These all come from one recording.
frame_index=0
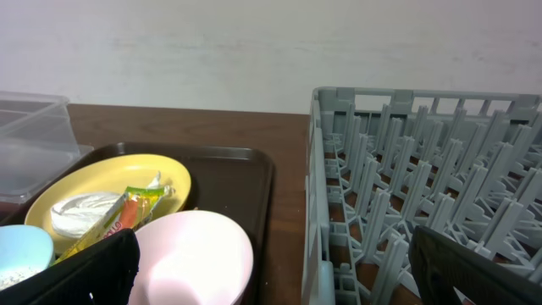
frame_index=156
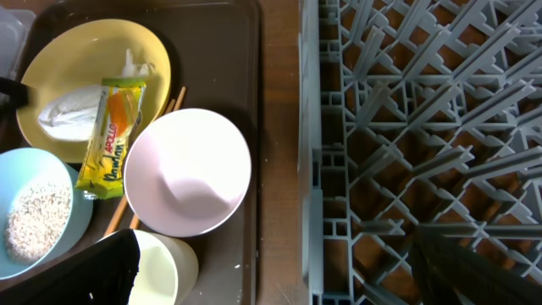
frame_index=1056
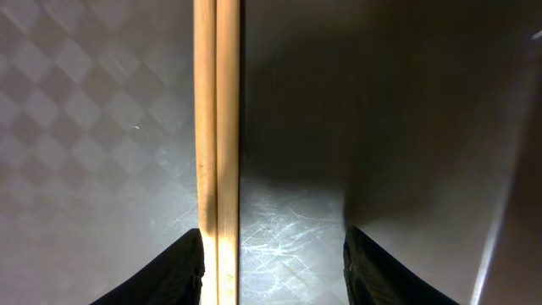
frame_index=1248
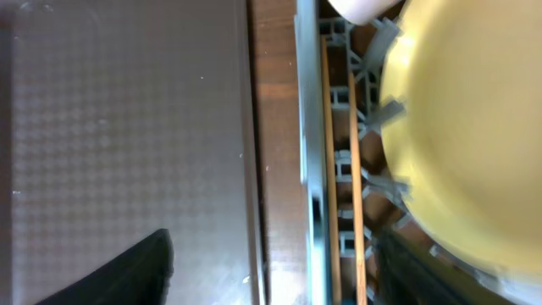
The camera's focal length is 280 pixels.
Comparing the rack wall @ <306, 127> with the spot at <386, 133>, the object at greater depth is the spot at <386, 133>.
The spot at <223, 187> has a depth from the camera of 28 cm.
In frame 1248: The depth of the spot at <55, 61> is 31 cm.
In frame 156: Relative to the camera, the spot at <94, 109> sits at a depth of 29 cm.
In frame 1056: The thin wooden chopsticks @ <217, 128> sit 10 cm from the camera.
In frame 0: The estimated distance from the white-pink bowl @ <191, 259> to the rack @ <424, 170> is 25 cm.
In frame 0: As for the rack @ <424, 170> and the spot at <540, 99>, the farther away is the spot at <540, 99>.
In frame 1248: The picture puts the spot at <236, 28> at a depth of 28 cm.
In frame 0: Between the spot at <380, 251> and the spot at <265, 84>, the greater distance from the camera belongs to the spot at <265, 84>.
